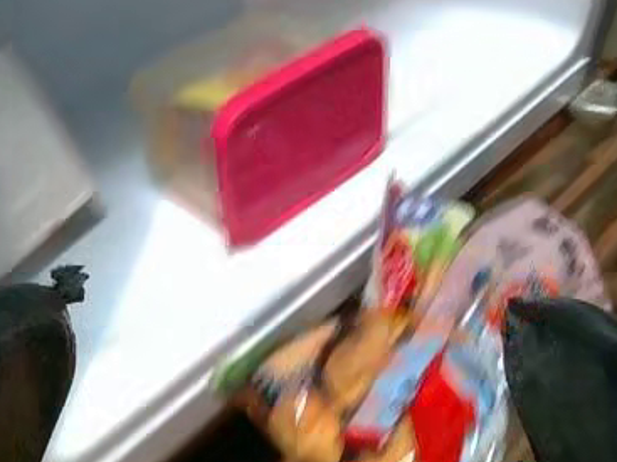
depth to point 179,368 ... 234 millimeters
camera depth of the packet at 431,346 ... 246 millimeters
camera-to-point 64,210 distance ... 268 millimeters
